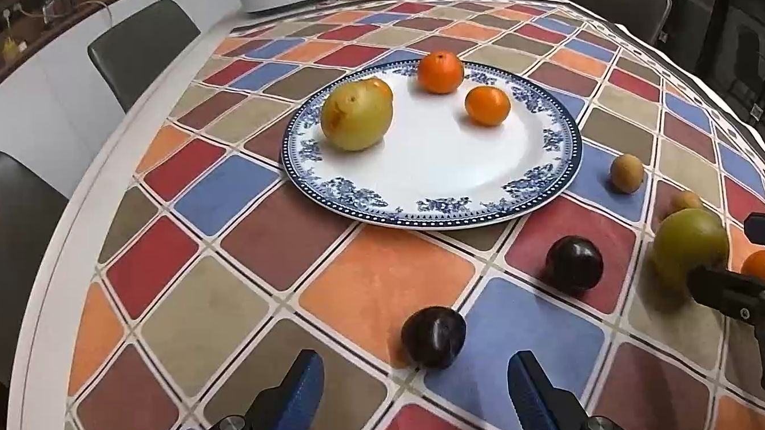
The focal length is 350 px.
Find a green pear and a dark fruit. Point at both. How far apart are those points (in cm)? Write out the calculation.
Green pear: at (357, 111), depth ≈ 20.1 cm
Dark fruit: at (434, 333), depth ≈ 13.8 cm
Gap across the image ≈ 13.0 cm
Depth gap = 20.1 - 13.8 = 6.3 cm
Straight-line distance = √(gap across the image² + depth gap²) = √(13.0² + 6.3²) = 14.4 cm
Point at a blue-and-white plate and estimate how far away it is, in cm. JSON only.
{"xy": [440, 171], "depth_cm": 21.9}
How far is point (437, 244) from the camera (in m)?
0.19
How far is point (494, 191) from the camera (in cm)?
20.0
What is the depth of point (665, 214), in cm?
20.1
